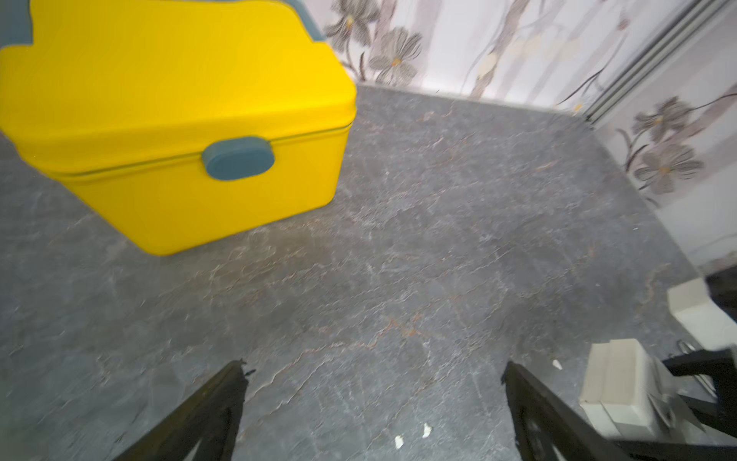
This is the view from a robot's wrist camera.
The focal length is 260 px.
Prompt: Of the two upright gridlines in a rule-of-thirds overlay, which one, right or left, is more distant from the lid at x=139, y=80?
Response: right

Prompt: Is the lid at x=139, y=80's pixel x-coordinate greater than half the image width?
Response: no

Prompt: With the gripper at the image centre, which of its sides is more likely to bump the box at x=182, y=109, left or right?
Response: left

